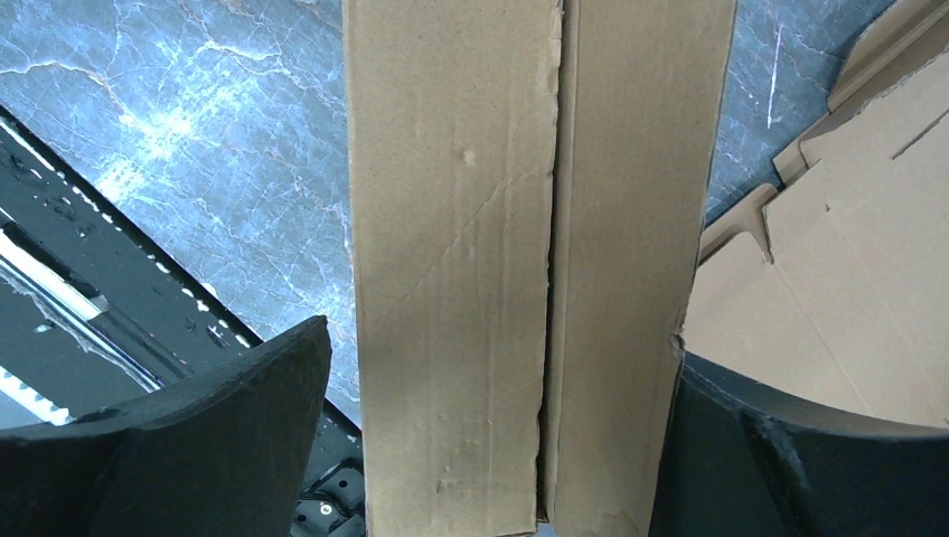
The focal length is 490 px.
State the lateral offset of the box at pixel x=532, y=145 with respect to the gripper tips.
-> 1.9cm right
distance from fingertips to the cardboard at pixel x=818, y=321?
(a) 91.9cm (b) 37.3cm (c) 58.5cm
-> b
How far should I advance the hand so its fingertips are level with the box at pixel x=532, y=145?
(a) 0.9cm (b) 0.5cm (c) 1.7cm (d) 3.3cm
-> d
